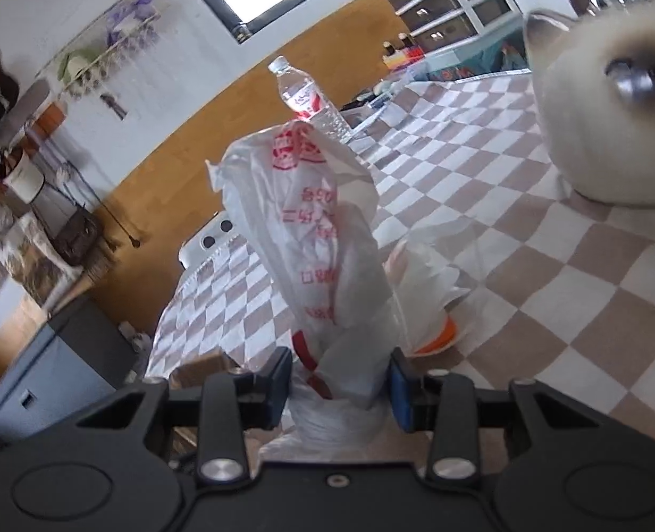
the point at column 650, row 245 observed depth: 146 mm
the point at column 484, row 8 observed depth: 880 mm
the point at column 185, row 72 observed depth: 1272 mm
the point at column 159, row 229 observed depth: 1408 mm
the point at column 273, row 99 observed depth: 1364 mm
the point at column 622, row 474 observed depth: 45 mm
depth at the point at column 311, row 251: 113 mm
